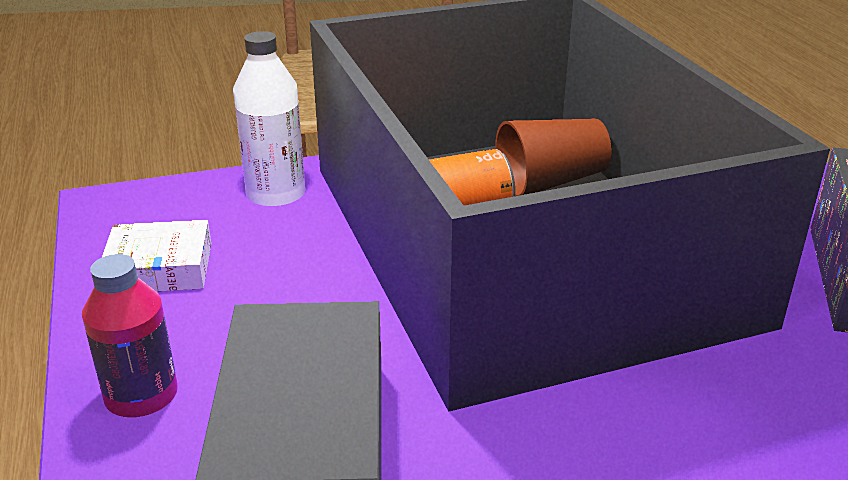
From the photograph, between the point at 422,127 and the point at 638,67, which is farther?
the point at 422,127

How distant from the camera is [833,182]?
2.729ft

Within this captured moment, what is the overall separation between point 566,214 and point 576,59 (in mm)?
423

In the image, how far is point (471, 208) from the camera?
60.6 cm

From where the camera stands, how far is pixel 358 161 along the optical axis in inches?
32.26

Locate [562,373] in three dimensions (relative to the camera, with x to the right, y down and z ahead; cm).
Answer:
(10.7, 10.3, 70.8)

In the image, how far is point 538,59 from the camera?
1008mm

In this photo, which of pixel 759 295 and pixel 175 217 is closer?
pixel 759 295

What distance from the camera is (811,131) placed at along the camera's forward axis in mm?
2912

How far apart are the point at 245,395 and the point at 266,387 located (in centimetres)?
1.5

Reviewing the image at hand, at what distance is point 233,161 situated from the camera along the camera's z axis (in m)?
2.74

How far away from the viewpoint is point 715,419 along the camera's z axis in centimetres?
68.0

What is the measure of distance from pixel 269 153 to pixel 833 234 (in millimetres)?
531

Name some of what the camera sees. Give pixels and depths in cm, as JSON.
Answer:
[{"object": "bottle", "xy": [268, 125], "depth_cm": 89.2}]

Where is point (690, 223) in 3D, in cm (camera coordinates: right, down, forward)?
(19.5, -1.2, 67.0)

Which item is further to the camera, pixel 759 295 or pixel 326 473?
pixel 759 295

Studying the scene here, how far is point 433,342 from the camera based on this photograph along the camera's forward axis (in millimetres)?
692

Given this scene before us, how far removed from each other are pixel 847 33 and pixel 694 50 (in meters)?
0.68
